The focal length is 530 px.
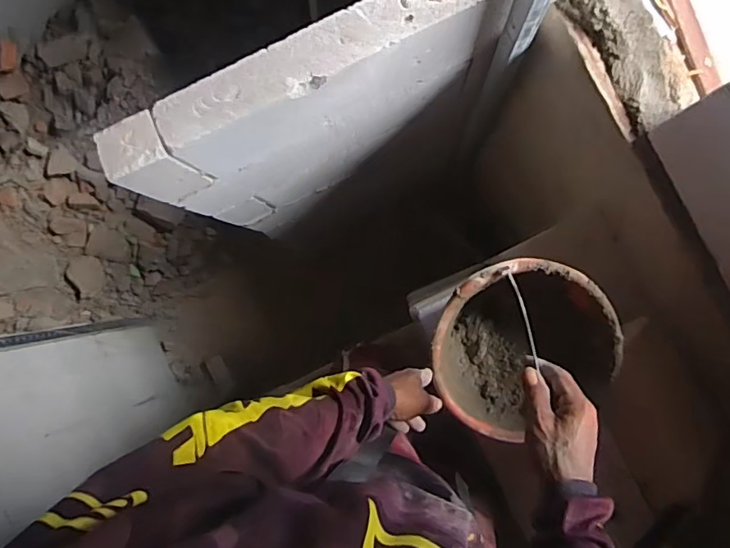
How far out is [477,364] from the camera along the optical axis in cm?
82.8

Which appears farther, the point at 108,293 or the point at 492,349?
the point at 108,293

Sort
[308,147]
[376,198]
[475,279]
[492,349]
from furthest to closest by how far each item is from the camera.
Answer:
[376,198] > [308,147] > [492,349] > [475,279]

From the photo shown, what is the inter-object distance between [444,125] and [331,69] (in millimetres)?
1162

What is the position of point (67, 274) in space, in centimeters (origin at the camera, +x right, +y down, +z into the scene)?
(-124.4, 0.2, 222.6)

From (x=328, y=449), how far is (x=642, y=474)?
61.7 centimetres

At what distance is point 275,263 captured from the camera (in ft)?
7.66

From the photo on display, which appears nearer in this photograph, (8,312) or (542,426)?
(542,426)

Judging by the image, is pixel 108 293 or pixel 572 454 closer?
pixel 572 454

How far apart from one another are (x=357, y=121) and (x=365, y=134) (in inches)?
3.64

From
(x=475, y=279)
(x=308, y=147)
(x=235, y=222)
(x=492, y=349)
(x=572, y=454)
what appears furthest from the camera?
(x=235, y=222)

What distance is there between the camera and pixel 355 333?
2282 millimetres

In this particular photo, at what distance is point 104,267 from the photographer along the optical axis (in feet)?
7.51

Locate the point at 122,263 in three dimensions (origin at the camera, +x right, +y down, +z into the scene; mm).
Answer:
(-1057, -45, 2318)

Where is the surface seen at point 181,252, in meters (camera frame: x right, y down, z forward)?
(-0.804, -0.095, 2.334)

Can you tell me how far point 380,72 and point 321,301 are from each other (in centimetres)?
158.6

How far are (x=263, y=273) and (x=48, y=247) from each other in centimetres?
89.6

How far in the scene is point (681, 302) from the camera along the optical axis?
872mm

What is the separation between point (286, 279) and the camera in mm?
2363

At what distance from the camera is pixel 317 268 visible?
2.31 m

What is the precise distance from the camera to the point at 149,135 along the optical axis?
0.78 meters

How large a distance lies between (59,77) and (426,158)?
1.67 metres

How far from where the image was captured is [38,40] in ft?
7.72
